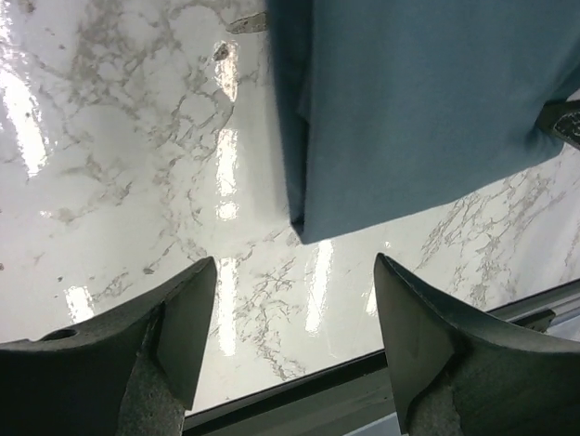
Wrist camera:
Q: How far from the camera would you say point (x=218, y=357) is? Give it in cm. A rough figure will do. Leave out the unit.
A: 28
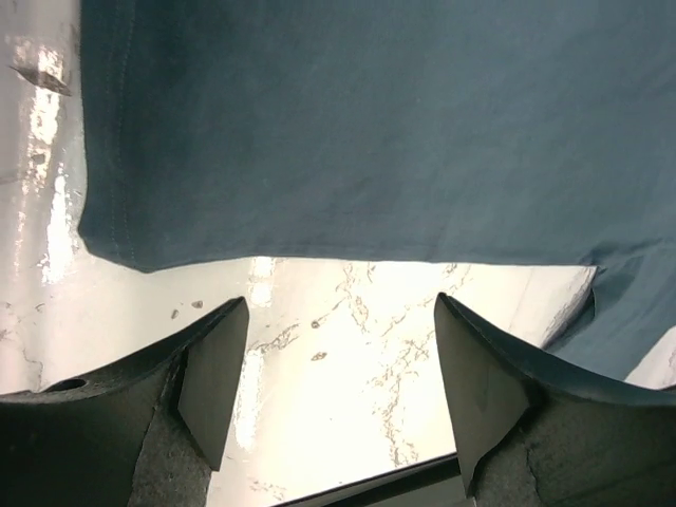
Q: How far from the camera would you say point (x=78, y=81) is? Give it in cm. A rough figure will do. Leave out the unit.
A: 15
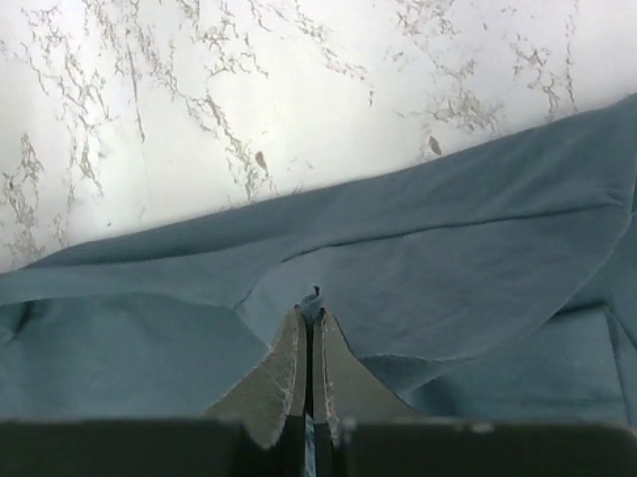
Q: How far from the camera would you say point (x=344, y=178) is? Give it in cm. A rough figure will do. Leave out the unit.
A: 35
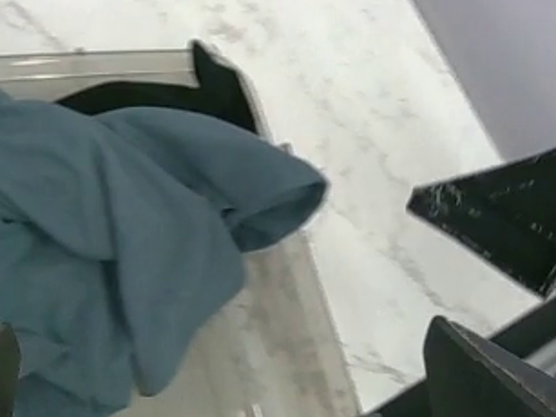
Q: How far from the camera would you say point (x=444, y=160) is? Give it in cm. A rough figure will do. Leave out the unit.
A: 76
